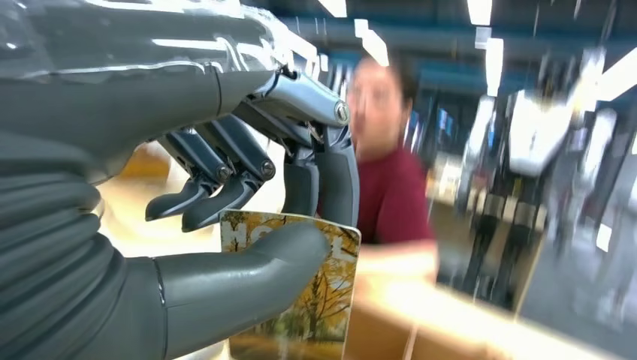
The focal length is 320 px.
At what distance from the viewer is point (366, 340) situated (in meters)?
0.26

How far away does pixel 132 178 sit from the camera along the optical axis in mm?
909

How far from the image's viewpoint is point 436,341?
23.2 cm
